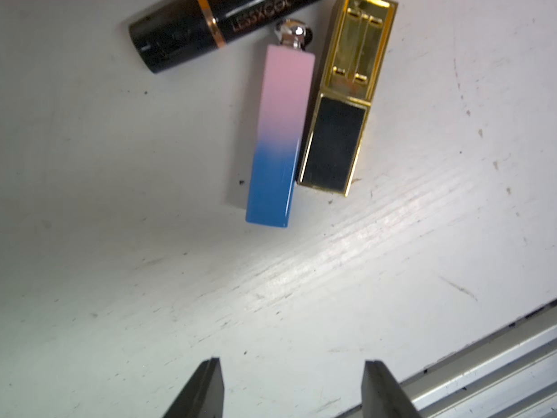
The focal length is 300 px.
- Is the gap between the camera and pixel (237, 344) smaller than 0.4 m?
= Yes.
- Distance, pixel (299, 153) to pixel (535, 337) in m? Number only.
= 0.181
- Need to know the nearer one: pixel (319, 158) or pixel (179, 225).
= pixel (319, 158)
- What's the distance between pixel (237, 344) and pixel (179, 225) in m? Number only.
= 0.069
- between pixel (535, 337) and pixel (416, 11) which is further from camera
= pixel (535, 337)
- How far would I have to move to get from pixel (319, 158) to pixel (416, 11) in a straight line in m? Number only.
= 0.080
